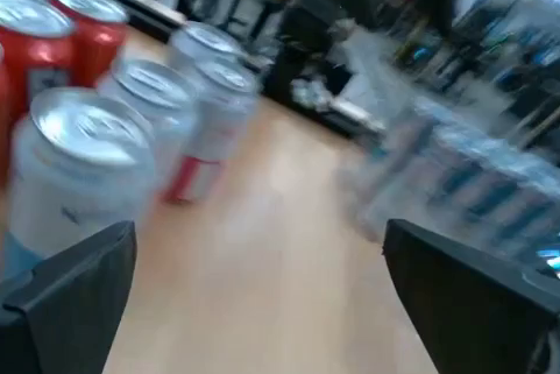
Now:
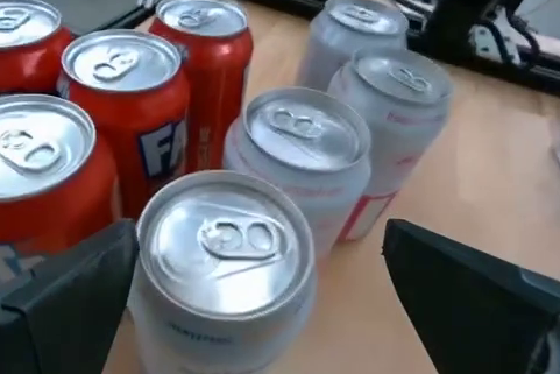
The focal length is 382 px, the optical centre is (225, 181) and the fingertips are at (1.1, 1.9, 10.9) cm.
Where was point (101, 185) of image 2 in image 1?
out of view
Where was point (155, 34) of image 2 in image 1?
[50, 4]
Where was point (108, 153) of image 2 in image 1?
[3, 74]
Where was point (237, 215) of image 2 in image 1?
[104, 112]
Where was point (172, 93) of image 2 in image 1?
[59, 47]
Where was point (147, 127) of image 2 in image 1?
[35, 65]
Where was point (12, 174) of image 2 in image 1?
out of view
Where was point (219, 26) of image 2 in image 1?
[102, 14]
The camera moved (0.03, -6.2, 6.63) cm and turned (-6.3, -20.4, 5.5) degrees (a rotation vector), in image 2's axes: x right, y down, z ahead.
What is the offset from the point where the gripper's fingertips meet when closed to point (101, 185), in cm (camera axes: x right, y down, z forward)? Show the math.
In image 1: out of view, so can't triangulate
Depth ~ 14.0 cm
Right of the camera = (x - centre x) * depth / focal length = (101 - 225) * 14.0 / 382 = -4.5 cm
Down from the camera = (y - centre y) * depth / focal length = (185 - 181) * 14.0 / 382 = 0.1 cm
Offset = (right, down, depth) - fingertips = (-4.5, 0.1, 14.0) - (1.1, 1.9, 10.9) = (-5.6, -1.8, 3.1) cm
Between the fingers? no
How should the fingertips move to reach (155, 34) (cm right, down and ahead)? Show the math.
In image 1: (50, 4)
Lens distortion: small
With the camera's turn undone = (50, 4) rotated by (6.3, 20.4, -5.5) degrees = (175, -18)
Disparity in y = -18 - 34 = -52 px
Pixels from centre = -18 - 181 = -199 px
Depth = (focal length * move down - pixels from centre * move ahead) / disparity = (382 * (-6.2) - (-199) * 6.63) / (-52) = (-2368.4 - (-1319.37)) / (-52) = -1049.03 / (-52) = 20.2 cm
Right of the camera = (x - centre x) * depth / focal length = (155 - 225) * 20.2 / 382 = -3.7 cm
Down from the camera = (y - centre y) * depth / focal length = (34 - 181) * 20.2 / 382 = -7.8 cm
Offset = (right, down, depth) - fingertips = (-3.7, -7.8, 20.2) - (1.1, 1.9, 10.9) = (-4.8, -9.7, 9.3) cm
Between the fingers? no
